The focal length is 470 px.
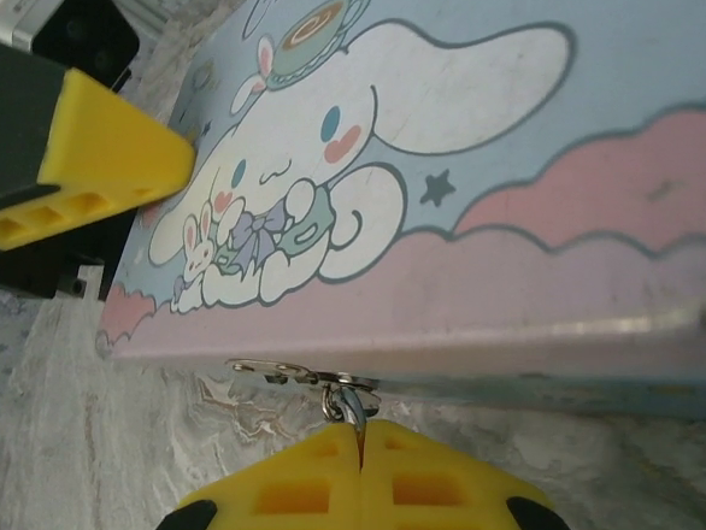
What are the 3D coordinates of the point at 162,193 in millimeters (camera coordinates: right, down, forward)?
(-58, -22, 143)

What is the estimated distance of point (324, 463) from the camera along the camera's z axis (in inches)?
2.94

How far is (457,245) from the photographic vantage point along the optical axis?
0.200 feet

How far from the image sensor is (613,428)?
4.17 inches

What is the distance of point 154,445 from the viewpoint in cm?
25.5

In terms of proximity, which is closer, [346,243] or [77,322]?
[346,243]

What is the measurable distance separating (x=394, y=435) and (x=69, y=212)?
0.375 feet

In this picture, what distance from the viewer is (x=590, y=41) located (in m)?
0.057

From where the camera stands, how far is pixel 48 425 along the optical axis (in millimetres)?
399

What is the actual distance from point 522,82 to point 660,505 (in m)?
0.090

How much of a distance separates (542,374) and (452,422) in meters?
0.080

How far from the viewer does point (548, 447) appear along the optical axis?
0.375ft

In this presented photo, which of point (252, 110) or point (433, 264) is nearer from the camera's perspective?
point (433, 264)

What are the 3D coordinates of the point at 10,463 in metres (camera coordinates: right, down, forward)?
(-0.325, 0.188, 0.441)

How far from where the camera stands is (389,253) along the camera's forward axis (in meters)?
0.069

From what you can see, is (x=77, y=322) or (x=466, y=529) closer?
(x=466, y=529)

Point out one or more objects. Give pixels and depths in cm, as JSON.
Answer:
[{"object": "key", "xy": [353, 408], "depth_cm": 10.3}, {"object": "pale blue cartoon tin", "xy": [511, 160], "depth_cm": 5.9}]

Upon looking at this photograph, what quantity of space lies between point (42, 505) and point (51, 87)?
34.2cm
